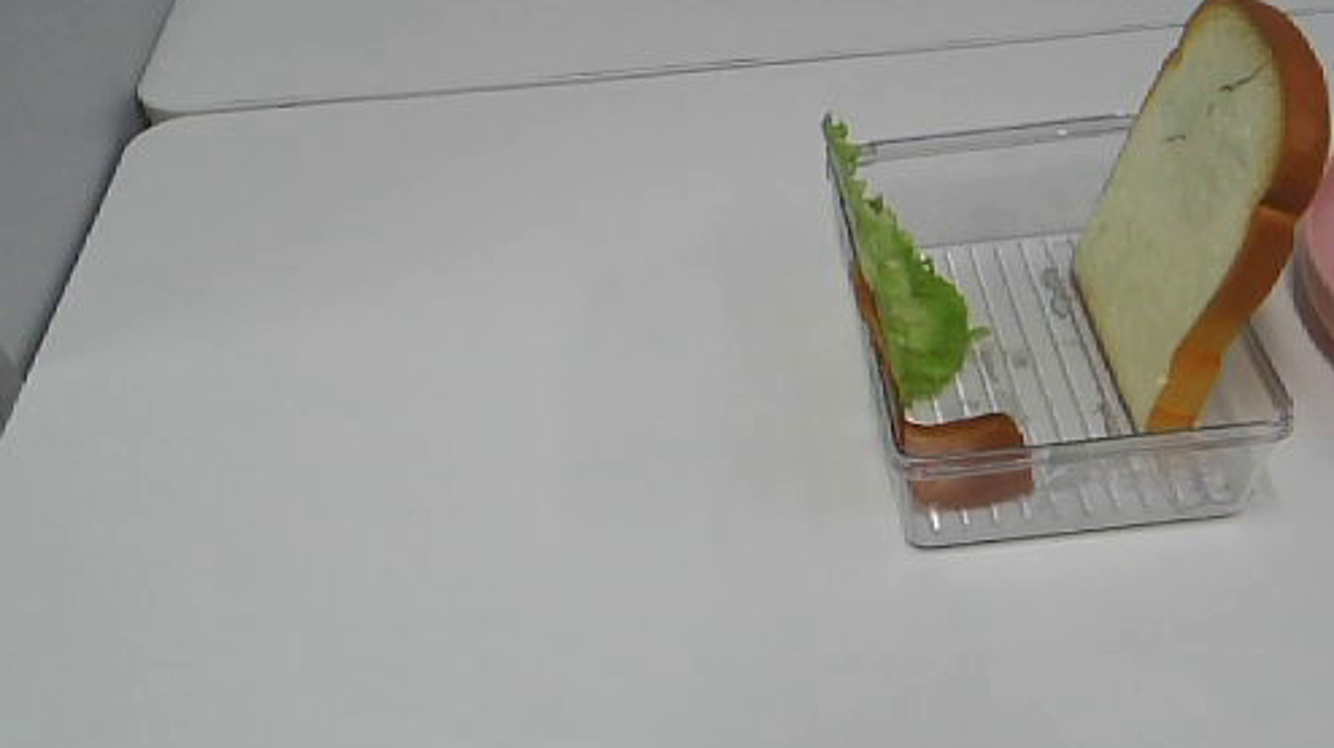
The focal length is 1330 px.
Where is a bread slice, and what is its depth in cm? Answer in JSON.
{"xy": [1186, 244], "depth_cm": 46.6}
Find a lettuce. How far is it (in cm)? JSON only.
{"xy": [927, 333], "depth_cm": 51.5}
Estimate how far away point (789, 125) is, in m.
0.66
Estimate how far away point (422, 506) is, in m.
0.50
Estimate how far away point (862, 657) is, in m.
0.44
